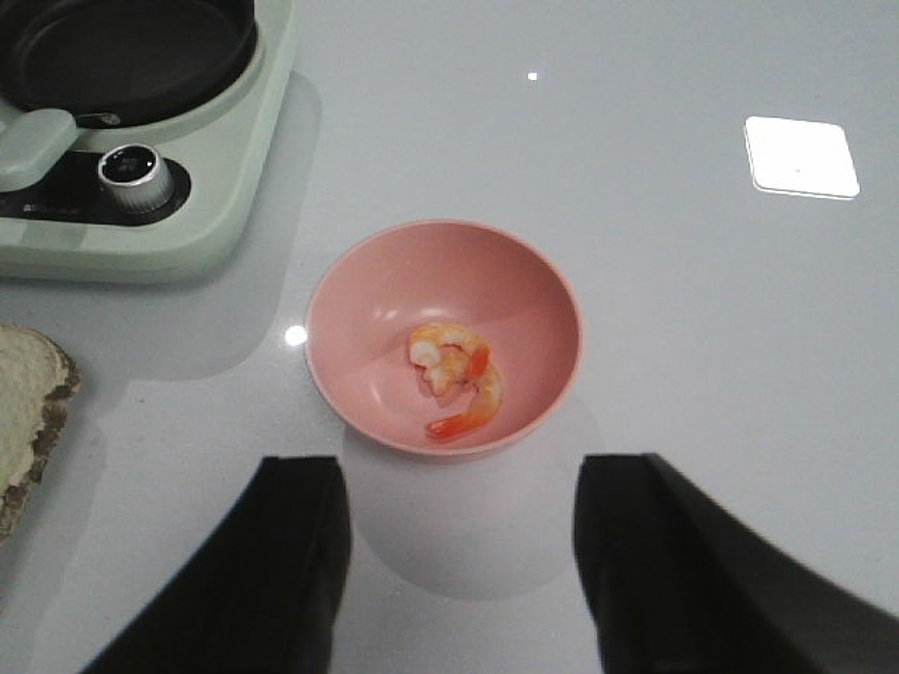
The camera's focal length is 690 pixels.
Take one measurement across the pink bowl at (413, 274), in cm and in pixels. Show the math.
Physical size ≈ 13.1 cm
Opposite edges: (308, 339), (580, 339)
Size in pixels = 580 - 308 = 272 px
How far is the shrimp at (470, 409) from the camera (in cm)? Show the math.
Physical size ≈ 4.3 cm
Opposite edges: (441, 439), (500, 381)
Size in pixels = √((500 - 441)² + (439 - 381)²) = 83 px
Distance = focal length · physical size / size in pixels = 690 · 4.3 / 83 = 35.7 cm
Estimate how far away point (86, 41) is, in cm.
44.9
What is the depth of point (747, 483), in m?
0.356
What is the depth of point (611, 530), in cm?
9.5
